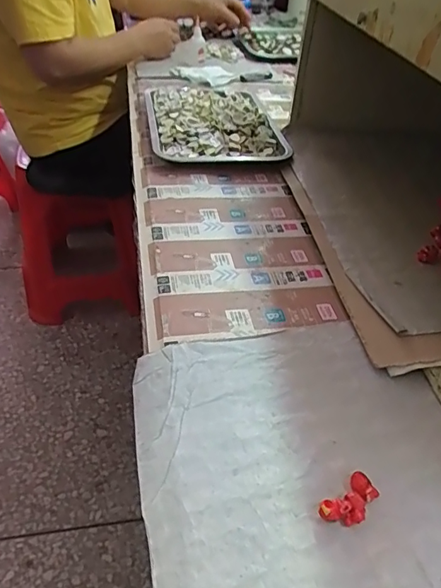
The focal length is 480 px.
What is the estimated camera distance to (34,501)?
1.042m

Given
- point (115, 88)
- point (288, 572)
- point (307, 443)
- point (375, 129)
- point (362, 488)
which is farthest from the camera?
point (115, 88)

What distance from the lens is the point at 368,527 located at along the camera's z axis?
324 millimetres

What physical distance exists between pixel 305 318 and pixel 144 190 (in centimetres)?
29.2

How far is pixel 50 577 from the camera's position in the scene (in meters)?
0.930

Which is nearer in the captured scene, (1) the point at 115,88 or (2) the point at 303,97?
(2) the point at 303,97

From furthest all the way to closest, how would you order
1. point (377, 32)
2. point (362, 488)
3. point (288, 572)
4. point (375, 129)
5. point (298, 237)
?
1. point (375, 129)
2. point (298, 237)
3. point (377, 32)
4. point (362, 488)
5. point (288, 572)

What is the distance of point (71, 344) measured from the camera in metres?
1.379

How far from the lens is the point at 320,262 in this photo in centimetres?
54.1

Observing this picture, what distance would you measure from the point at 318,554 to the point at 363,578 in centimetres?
3.0

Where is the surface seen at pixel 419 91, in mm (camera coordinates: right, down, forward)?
(305, -312, 729)

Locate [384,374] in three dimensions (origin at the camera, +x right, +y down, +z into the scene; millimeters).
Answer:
(145, 71, 422)

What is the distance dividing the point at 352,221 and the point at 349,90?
284 millimetres

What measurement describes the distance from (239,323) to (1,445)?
3.049ft

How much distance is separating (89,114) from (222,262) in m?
0.767

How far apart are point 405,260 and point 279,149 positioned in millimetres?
283

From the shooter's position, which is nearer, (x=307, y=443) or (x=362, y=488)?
(x=362, y=488)

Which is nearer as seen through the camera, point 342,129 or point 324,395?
point 324,395

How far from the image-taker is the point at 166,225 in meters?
0.577

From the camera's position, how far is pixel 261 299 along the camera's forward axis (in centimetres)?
48.9

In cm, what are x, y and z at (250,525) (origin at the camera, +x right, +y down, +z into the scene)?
(2.0, 15.4, 31.9)

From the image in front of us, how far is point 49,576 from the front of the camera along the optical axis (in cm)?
93.0

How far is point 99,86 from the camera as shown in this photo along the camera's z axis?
1.065 m
